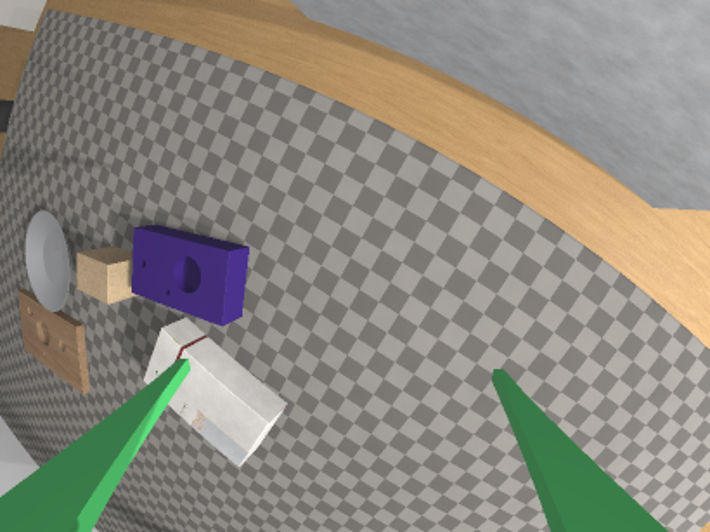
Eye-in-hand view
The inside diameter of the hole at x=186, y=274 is 0.037 m.
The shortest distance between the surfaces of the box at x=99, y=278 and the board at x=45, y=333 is 0.113 m.
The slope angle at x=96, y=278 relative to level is 0 deg.
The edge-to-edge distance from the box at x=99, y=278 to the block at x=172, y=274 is 0.014 m.
